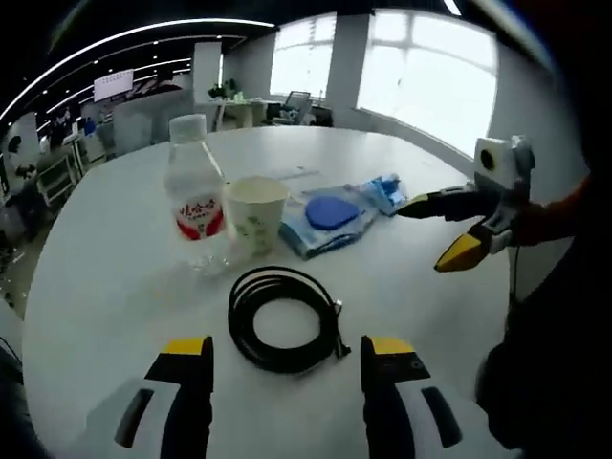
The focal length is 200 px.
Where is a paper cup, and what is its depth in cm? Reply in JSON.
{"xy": [250, 215], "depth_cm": 23.0}
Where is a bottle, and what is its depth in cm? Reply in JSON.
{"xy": [194, 181], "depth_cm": 15.5}
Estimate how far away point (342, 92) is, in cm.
217.2
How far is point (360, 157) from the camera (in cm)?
59.5
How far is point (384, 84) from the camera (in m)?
1.69
